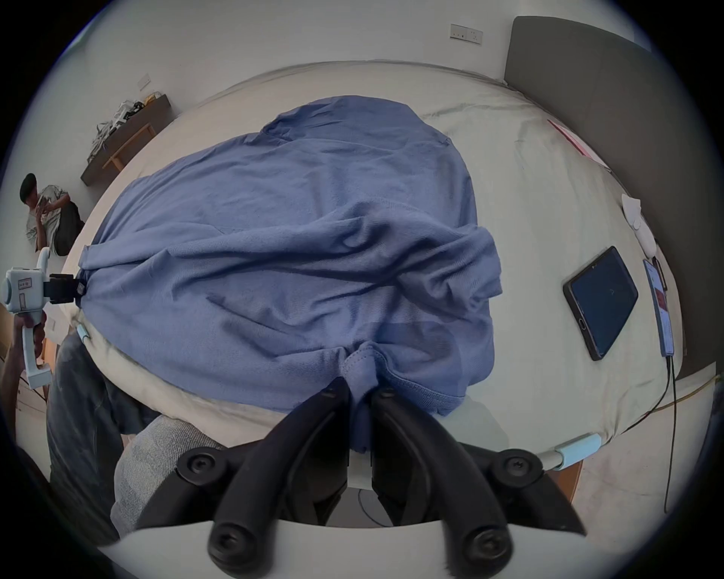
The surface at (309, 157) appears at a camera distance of 0.209 m.
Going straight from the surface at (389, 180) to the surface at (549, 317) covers 0.190 m.
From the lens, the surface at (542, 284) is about 0.139 m away.
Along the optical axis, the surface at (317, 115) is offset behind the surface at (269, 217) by 0.046 m.
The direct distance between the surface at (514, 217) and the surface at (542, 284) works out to 0.069 m.
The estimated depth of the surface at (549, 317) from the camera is 0.129 m.
